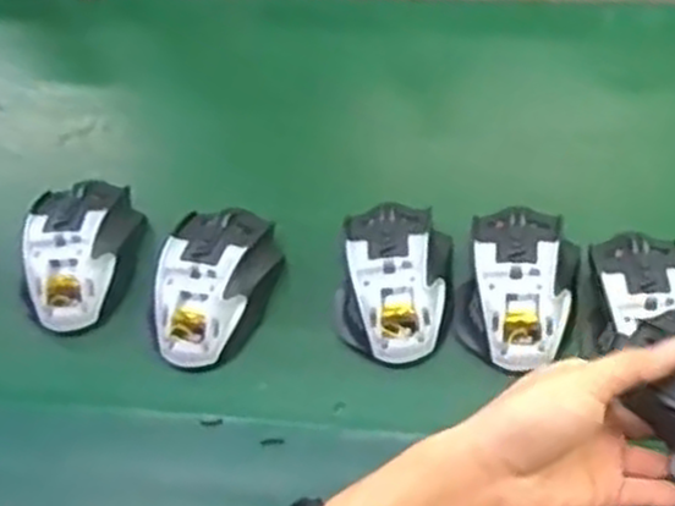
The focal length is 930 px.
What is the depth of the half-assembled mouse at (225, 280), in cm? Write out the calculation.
Edge pixels: (216, 211), (215, 366)
Real span: about 10.0 cm
Span in the image = sqrt((216 - 215)^2 + (366 - 211)^2) = 155 px
Depth = focal length * real span / span in the image = 930 * 10.0 / 155 = 60.0 cm
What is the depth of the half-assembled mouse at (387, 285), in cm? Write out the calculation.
Edge pixels: (393, 202), (393, 367)
Real span: about 10.5 cm
Span in the image = 367 - 202 = 165 px
Depth = focal length * real span / span in the image = 930 * 10.5 / 165 = 59.2 cm
